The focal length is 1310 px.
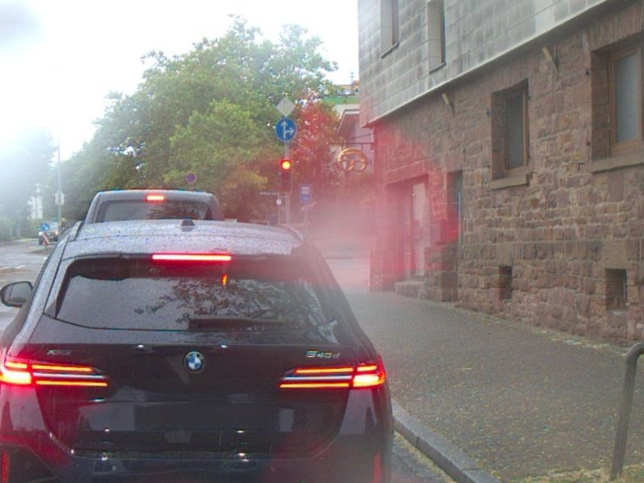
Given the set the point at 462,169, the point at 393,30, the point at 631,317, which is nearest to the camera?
the point at 631,317

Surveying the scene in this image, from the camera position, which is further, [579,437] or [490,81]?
[490,81]

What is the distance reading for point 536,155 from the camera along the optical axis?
1758 cm

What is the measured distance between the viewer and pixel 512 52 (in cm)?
1829

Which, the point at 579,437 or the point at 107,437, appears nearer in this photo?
the point at 107,437

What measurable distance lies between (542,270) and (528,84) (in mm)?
2754

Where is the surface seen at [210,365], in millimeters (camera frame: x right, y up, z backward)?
(-447, -474, -5269)

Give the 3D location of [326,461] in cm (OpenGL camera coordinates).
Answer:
(1, -85, -536)

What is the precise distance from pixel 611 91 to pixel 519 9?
227cm

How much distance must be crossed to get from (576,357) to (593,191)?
2.78 meters

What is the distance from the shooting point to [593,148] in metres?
15.7

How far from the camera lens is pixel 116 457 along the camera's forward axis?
17.3ft

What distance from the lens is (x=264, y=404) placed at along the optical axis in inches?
209

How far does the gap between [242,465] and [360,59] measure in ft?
74.2

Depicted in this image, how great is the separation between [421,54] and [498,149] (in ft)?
12.0

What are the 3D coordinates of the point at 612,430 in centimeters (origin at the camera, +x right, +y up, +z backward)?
(195, -121, -912)

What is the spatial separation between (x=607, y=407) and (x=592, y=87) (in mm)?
6160

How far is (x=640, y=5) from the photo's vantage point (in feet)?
46.6

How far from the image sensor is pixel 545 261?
1706cm

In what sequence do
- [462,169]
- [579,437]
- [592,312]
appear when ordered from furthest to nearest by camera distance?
[462,169]
[592,312]
[579,437]

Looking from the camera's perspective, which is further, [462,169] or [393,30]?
[393,30]

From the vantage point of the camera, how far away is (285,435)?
541cm

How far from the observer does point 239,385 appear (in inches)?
208
